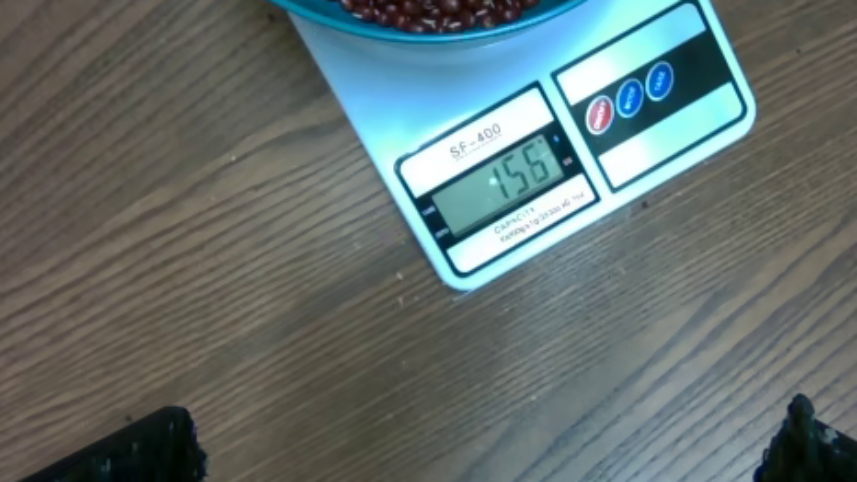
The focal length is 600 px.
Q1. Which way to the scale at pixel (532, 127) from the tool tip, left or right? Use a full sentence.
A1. The scale at pixel (532, 127) lies to the gripper's right.

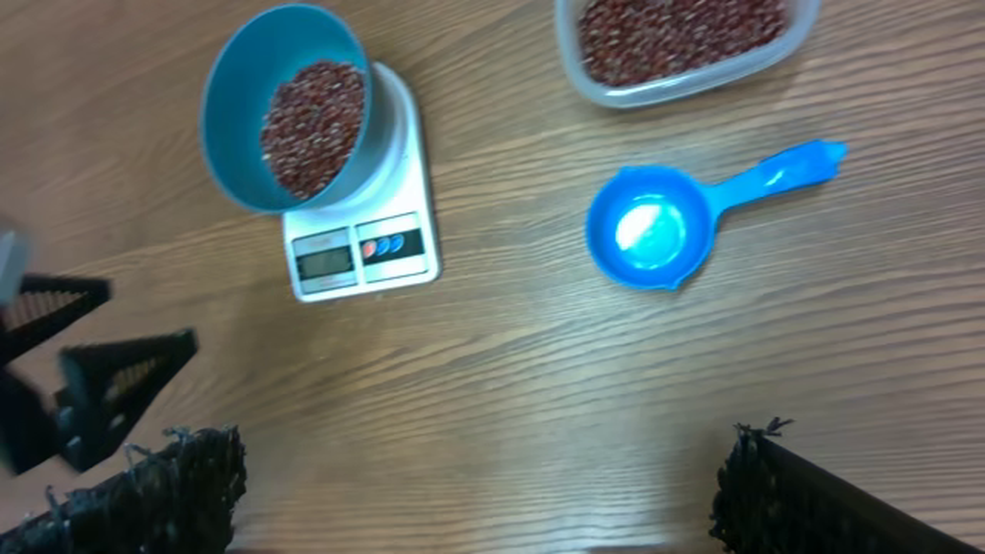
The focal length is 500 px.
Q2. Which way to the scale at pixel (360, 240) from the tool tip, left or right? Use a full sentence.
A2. The scale at pixel (360, 240) lies to the gripper's left.

